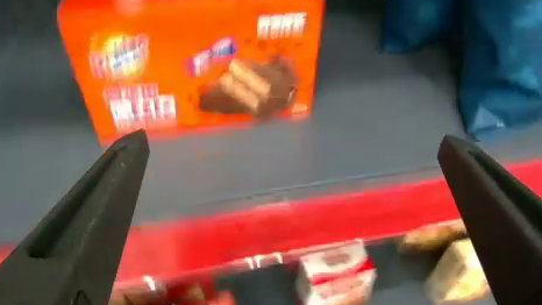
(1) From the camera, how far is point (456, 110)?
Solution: Approximately 13.6 in
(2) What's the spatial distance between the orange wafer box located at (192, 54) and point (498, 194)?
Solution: Approximately 9.2 in
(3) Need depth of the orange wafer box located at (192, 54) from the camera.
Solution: Approximately 11.1 in
